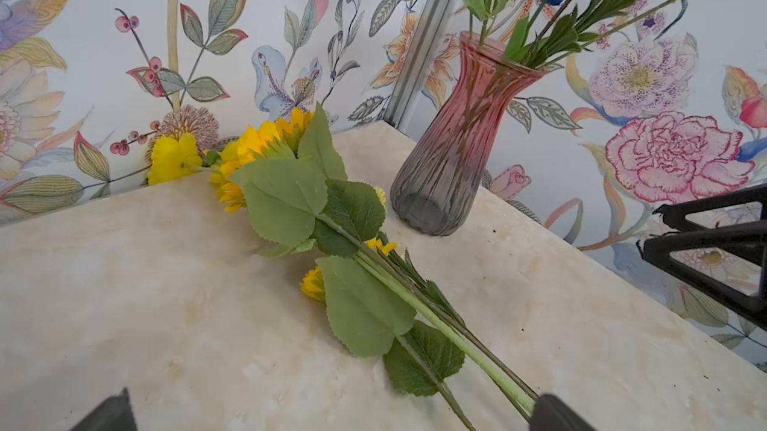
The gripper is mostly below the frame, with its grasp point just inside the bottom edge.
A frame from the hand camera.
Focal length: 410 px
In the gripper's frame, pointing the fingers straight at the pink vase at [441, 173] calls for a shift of 129 mm right and 113 mm down.
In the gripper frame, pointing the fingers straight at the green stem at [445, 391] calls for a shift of 87 mm right and 186 mm down.
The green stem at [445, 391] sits 256 mm from the gripper's fingertips.
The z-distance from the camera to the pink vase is 484 mm.
